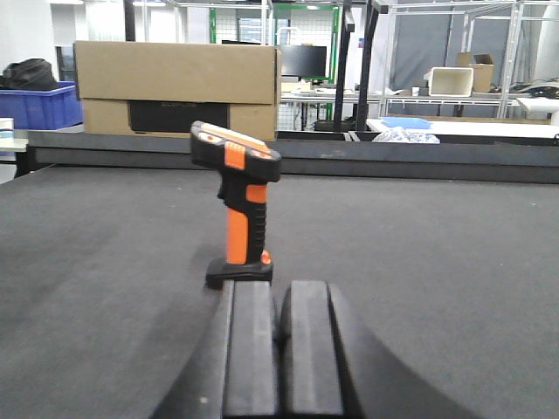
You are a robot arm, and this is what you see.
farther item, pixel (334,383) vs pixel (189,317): pixel (189,317)
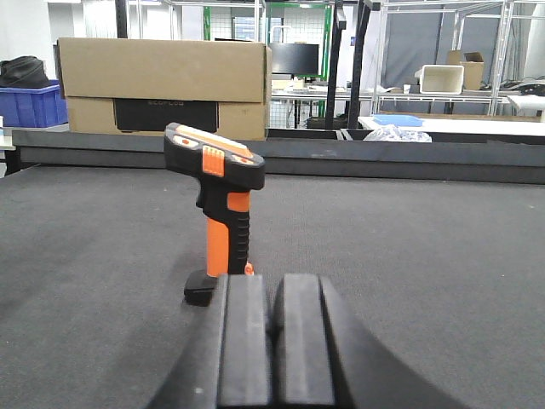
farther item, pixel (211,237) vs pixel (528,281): pixel (528,281)
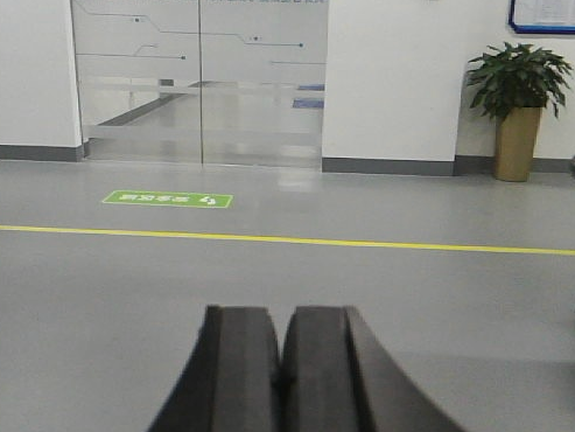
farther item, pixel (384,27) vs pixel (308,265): pixel (384,27)
